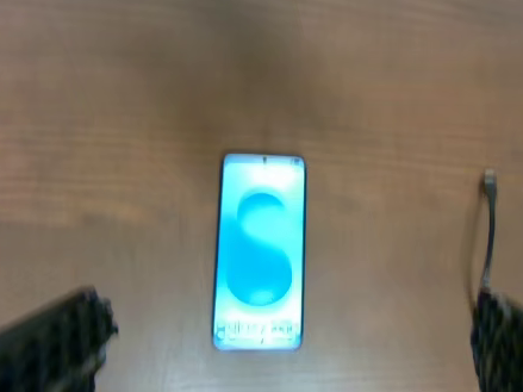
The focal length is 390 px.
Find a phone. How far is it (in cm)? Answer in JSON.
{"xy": [261, 215], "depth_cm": 33.3}
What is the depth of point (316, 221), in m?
0.350
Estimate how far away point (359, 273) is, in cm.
34.8
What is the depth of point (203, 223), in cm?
33.4
